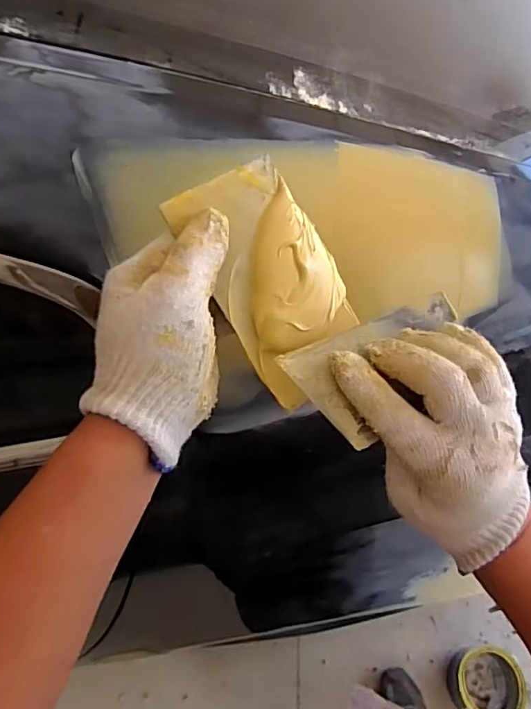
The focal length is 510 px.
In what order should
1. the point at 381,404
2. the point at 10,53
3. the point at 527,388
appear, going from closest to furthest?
the point at 381,404
the point at 10,53
the point at 527,388

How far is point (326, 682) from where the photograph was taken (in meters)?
1.353

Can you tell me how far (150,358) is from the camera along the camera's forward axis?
0.990 ft

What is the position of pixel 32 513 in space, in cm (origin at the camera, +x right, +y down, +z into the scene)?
(-11.7, 8.0, 30.8)

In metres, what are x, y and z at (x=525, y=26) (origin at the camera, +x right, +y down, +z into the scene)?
(1.041, -1.329, 1.788)

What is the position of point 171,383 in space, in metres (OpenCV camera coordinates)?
(-0.049, 0.014, 0.306)

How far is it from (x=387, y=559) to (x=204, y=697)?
3.212 ft

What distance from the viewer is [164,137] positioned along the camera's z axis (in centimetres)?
40.7

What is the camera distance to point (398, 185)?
1.441 ft

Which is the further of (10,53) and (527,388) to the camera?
(527,388)

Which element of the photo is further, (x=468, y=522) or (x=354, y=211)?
(x=354, y=211)

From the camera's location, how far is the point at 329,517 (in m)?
0.551

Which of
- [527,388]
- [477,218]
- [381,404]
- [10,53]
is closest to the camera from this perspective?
[381,404]

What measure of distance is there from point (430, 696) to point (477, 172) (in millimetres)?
1326

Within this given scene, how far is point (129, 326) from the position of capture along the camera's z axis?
0.307 metres

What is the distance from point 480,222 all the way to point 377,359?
0.236 metres

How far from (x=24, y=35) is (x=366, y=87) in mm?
280

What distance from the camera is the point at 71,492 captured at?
306 millimetres

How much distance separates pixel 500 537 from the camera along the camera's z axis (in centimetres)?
31.8

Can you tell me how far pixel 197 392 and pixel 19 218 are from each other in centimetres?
20.6

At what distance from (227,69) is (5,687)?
43.8 cm

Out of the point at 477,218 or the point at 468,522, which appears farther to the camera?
the point at 477,218

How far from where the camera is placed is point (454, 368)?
0.958 feet
